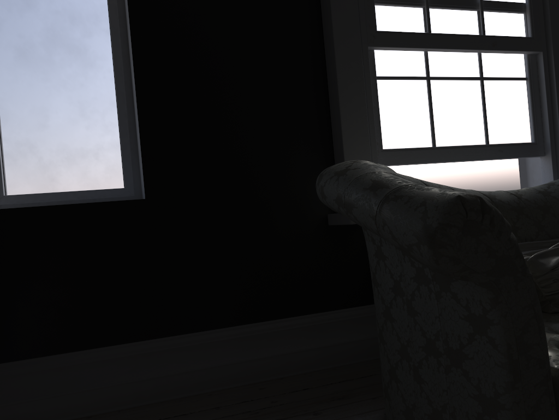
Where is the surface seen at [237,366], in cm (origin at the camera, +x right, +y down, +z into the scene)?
(-23, 82, 271)

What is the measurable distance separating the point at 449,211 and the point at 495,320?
1.13ft

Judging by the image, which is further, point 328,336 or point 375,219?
point 328,336

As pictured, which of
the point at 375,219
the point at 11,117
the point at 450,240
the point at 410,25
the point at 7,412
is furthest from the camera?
the point at 410,25

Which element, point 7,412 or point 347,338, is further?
point 347,338

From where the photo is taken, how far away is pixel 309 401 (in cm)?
240

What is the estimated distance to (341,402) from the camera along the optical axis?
2346 millimetres

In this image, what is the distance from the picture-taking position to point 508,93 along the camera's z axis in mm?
3356

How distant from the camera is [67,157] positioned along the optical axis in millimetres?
2808

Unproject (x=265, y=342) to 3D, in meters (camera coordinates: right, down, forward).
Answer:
(-0.08, 0.70, 2.78)

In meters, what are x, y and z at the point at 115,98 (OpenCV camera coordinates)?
(-0.98, -0.72, 2.90)

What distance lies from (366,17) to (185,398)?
244cm

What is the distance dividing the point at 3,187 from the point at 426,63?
2656 mm

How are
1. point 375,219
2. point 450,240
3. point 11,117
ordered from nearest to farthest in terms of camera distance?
point 450,240, point 375,219, point 11,117

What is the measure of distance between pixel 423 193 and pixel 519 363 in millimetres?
524

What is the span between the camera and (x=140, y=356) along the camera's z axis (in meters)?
2.56

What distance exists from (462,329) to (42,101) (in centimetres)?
253

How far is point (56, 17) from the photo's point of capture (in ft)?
9.21

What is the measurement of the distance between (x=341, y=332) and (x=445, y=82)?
1760mm

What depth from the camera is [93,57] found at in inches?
113

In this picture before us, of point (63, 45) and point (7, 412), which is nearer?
point (7, 412)

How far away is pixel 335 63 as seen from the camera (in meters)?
2.83

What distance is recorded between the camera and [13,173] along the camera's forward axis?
107 inches
